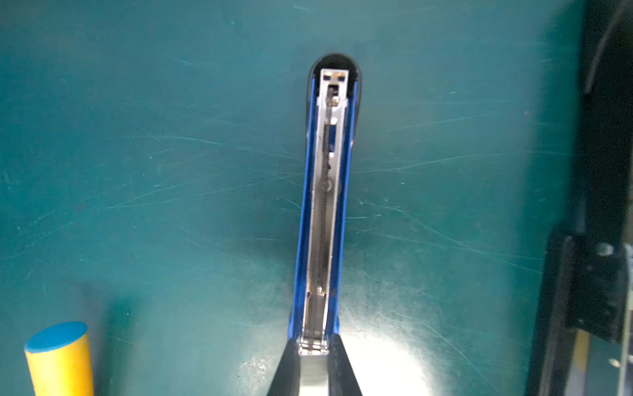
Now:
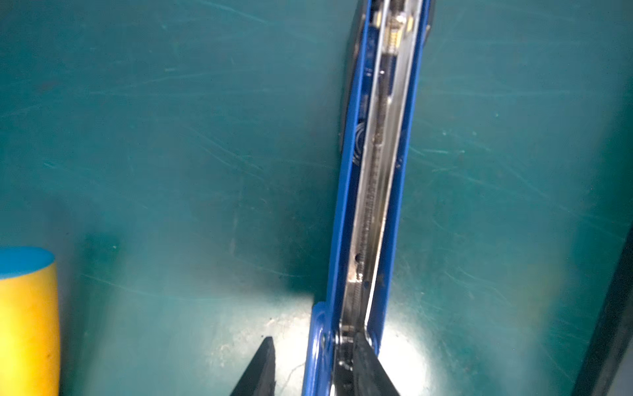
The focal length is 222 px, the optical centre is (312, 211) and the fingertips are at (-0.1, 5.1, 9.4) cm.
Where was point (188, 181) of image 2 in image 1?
[174, 260]
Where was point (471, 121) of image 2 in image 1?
[382, 190]
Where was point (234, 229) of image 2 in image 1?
[210, 292]
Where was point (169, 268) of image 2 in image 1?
[167, 326]
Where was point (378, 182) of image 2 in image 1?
[322, 247]
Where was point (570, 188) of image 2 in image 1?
[479, 234]
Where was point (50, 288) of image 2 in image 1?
[85, 351]
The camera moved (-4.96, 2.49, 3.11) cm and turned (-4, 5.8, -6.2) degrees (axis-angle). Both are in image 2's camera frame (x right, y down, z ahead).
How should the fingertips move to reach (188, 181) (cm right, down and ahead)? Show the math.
In image 1: (174, 260)
Lens distortion: small
Corrected for the turn = (174, 260) rotated by (4, -5.8, 6.2) degrees = (138, 230)
Shift in x = 138 − 188 = -50 px
Pixels from centre = 138 − 312 = -174 px
Depth = (focal length × move right − pixels from centre × move ahead) ÷ shift = (222 × (-4.96) − (-174) × 3.11) ÷ (-50) = (-1101.12 − (-541.14)) ÷ (-50) = -559.98 ÷ (-50) = 11.2 cm
Right of the camera = (x − centre x) × depth ÷ focal length = (188 − 312) × 11.2 ÷ 222 = -6.3 cm
Down from the camera = (y − centre y) × depth ÷ focal length = (181 − 211) × 11.2 ÷ 222 = -1.5 cm
Offset = (right, down, depth) − fingertips = (-6.3, -1.5, 11.2) − (-0.1, 5.1, 9.4) = (-6.2, -6.6, 1.8) cm
Would closing now pinch that exact spot? no
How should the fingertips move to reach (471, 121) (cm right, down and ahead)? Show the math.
In image 1: (382, 190)
Lens distortion: small
Corrected for the turn = (382, 190) rotated by (4, -5.8, 6.2) degrees = (361, 181)
Shift in x = 361 − 471 = -110 px
Pixels from centre = 361 − 312 = 49 px
Depth = (focal length × move right − pixels from centre × move ahead) ÷ shift = (222 × (-4.96) − 49 × 3.11) ÷ (-110) = (-1101.12 − 152.39) ÷ (-110) = -1253.51 ÷ (-110) = 11.4 cm
Right of the camera ≈ 8.2 cm
Down from the camera ≈ -4.3 cm
Offset = (right, down, depth) − fingertips = (8.2, -4.3, 11.4) − (-0.1, 5.1, 9.4) = (8.3, -9.4, 2.0) cm
Would closing now pinch that exact spot? no
